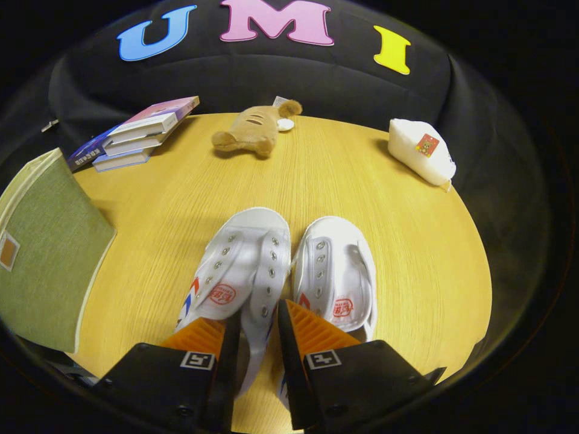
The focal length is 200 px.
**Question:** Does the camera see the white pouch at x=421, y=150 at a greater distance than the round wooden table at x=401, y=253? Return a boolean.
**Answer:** True

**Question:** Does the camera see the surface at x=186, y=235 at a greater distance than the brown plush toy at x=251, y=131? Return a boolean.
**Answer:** False

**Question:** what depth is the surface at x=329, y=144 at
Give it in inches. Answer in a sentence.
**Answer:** From the lens, the surface at x=329, y=144 is about 16.0 inches away.

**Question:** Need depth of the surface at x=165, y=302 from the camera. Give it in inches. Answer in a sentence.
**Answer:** The depth of the surface at x=165, y=302 is 6.5 inches.

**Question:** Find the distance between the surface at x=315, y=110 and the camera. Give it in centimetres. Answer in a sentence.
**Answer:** The estimated depth of the surface at x=315, y=110 from the camera is 58.4 centimetres.

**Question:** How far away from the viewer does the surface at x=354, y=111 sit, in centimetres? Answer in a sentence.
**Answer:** The estimated depth of the surface at x=354, y=111 from the camera is 58.6 centimetres.

